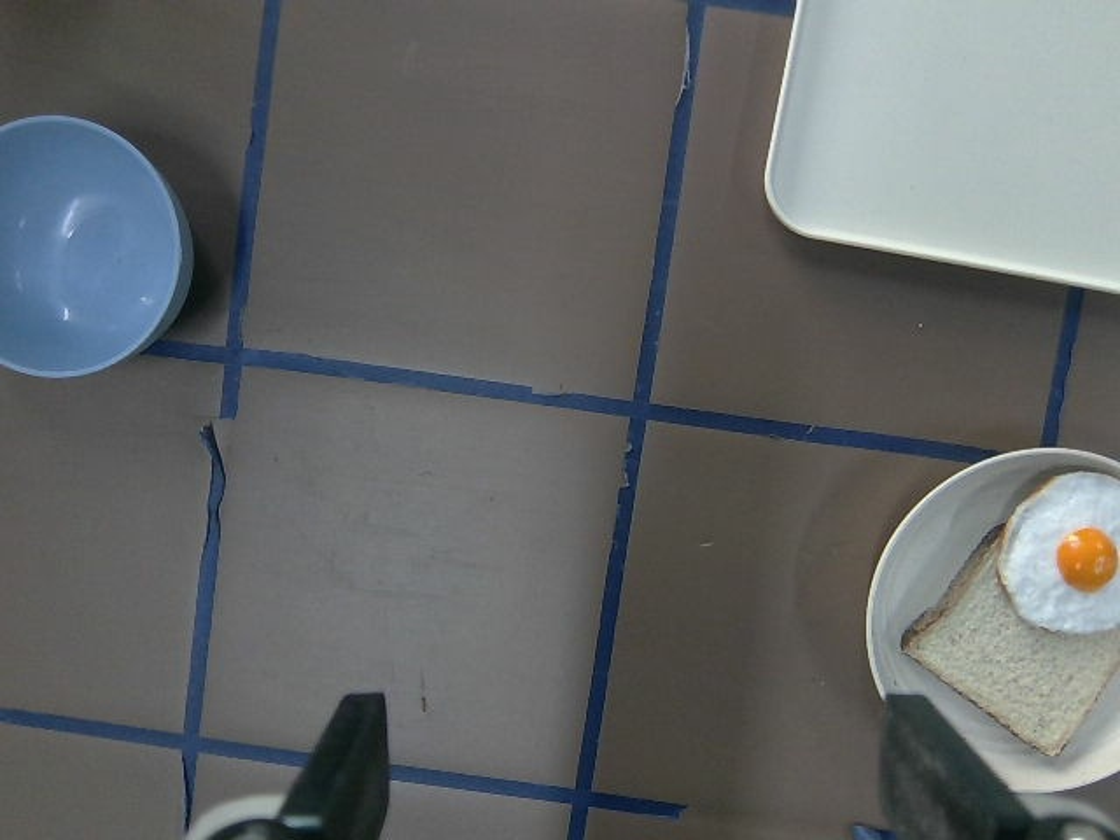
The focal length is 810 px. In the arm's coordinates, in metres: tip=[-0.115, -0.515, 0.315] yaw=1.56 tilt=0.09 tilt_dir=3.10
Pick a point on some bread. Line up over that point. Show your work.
Bread: at (1036, 678)
Spot straight below the gripper: (589, 507)
Offset right in the picture ≈ 0.255 m
Offset up in the picture ≈ -0.101 m
Picture right, in the arm's axes = (cos(yaw), sin(yaw)) = (cos(1.56), sin(1.56)) = (0.011, 1.000)
Picture up, in the arm's axes = (-sin(yaw), cos(yaw)) = (-1.000, 0.011)
Move = offset right * picture right + offset up * picture up = 0.255 * (0.011, 1.000) + (-0.101) * (-1.000, 0.011) = (0.104, 0.254) m
Target = tip + move = (-0.115, -0.515) + (0.104, 0.254) = (-0.011, -0.261) m
Distance to move = sqrt(0.104^2 + 0.254^2) = 0.274 m
Lined up to begin with (within 0.02 m)? 0.274 >= 0.02, so no
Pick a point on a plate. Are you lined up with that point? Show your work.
Plate: at (942, 529)
Spot straight below the gripper: (589, 507)
Offset right in the picture ≈ 0.204 m
Offset up in the picture ≈ -0.015 m
Picture right, in the arm's axes = (cos(yaw), sin(yaw)) = (cos(1.56), sin(1.56)) = (0.011, 1.000)
Picture up, in the arm's axes = (-sin(yaw), cos(yaw)) = (-1.000, 0.011)
Move = offset right * picture right + offset up * picture up = 0.204 * (0.011, 1.000) + (-0.015) * (-1.000, 0.011) = (0.017, 0.204) m
Target = tip + move = (-0.115, -0.515) + (0.017, 0.204) = (-0.098, -0.311) m
Distance to move = sqrt(0.017^2 + 0.204^2) = 0.205 m
Lined up (within 0.02 m)? 0.205 >= 0.02, so no
